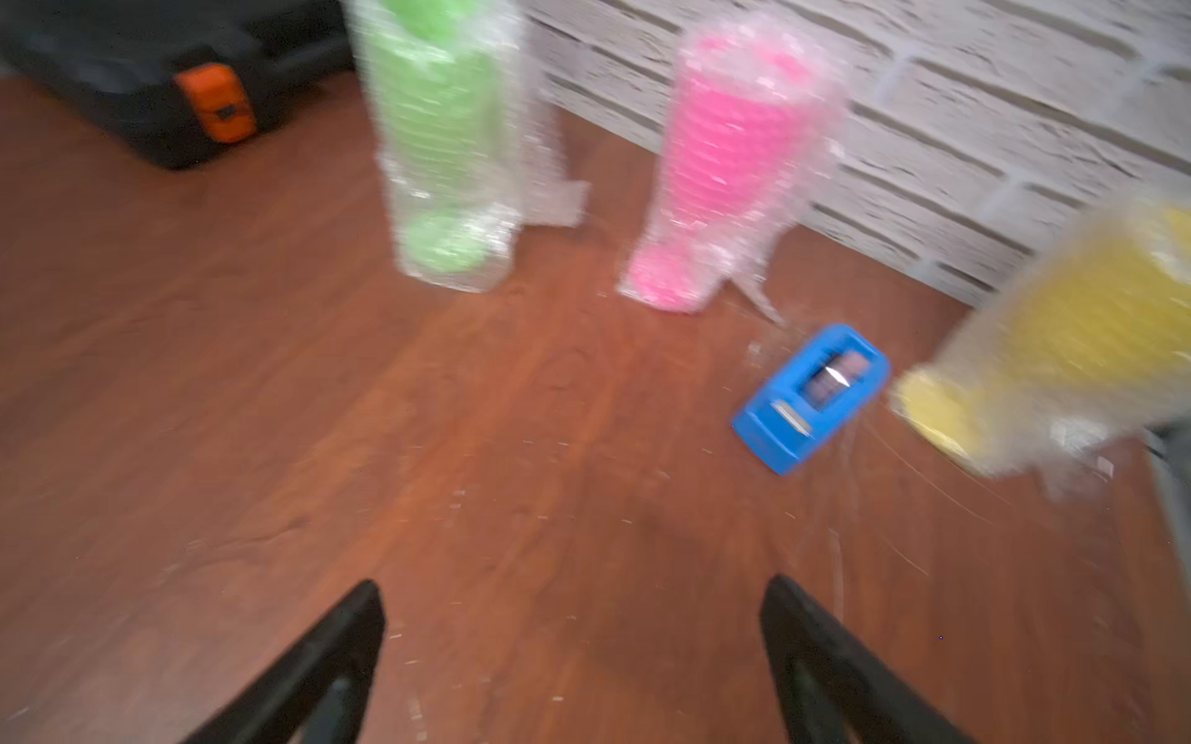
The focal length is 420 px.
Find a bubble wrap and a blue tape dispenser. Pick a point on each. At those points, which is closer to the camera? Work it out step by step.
Bubble wrap: pixel (758, 106), depth ≈ 22.8 cm
Blue tape dispenser: pixel (837, 373), depth ≈ 29.2 cm
Depths: 22.8 < 29.2
Answer: bubble wrap
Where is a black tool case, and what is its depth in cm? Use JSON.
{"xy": [180, 73], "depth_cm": 34.1}
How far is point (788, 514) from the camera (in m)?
0.285
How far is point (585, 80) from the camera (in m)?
0.524
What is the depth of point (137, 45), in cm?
33.1
